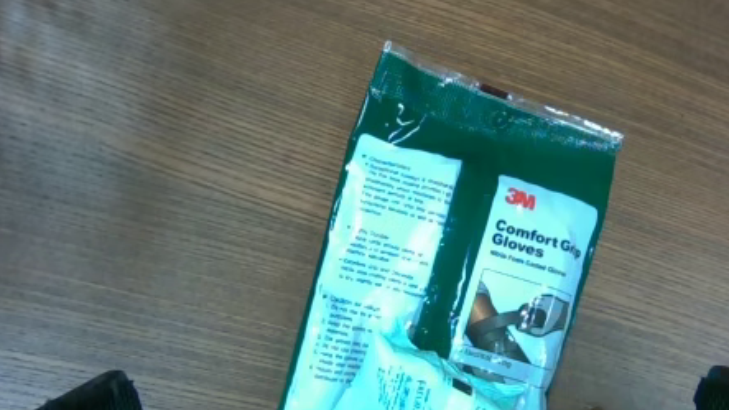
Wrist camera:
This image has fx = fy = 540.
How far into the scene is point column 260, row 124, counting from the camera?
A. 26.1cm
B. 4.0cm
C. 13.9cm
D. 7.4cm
A
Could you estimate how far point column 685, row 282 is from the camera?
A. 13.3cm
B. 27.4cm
B
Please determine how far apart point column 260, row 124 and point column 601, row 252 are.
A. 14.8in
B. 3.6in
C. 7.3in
C
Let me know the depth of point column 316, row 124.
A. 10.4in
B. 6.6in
A
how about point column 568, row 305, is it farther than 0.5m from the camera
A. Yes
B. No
B
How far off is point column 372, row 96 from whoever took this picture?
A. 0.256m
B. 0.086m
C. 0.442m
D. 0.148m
A
